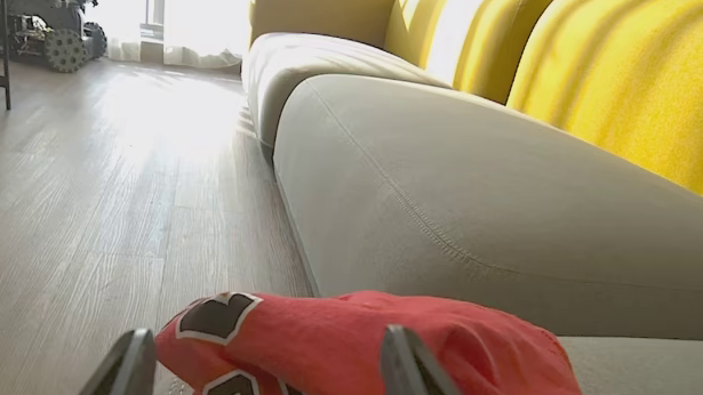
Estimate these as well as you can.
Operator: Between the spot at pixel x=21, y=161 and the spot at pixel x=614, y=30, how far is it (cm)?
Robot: about 150 cm
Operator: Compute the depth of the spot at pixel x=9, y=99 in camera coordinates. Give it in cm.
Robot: about 200 cm
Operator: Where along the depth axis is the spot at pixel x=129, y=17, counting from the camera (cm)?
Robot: about 351 cm
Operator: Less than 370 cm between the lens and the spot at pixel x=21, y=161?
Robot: yes
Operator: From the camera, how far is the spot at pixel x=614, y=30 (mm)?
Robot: about 1277 mm
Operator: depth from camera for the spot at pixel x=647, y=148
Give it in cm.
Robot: about 109 cm
